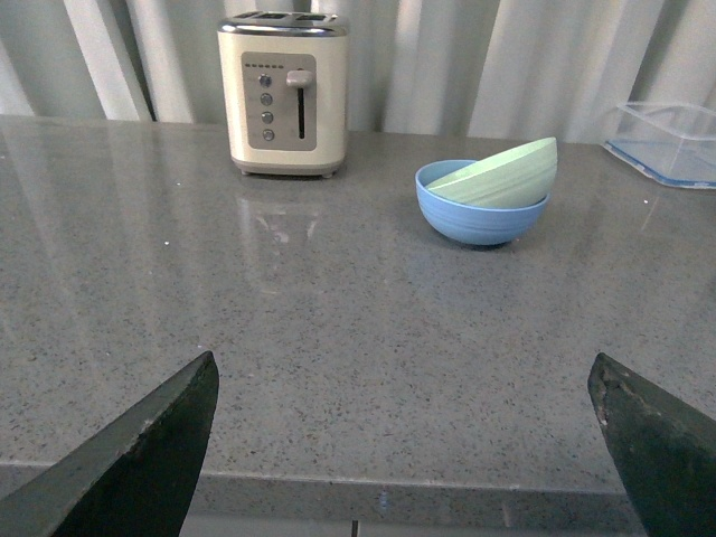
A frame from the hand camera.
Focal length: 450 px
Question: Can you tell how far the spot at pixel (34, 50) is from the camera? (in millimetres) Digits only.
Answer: 762

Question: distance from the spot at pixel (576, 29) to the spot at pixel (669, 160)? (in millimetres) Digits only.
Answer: 255

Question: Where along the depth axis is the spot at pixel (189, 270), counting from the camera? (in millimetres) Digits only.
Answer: 402

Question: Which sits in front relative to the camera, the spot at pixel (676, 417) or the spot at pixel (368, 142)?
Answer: spot at pixel (676, 417)

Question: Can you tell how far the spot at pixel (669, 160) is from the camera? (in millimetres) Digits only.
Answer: 633

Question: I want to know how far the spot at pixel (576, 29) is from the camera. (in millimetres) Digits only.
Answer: 701

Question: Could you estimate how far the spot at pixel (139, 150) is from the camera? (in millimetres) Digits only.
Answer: 689

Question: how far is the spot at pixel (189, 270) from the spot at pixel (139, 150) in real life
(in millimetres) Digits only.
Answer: 392

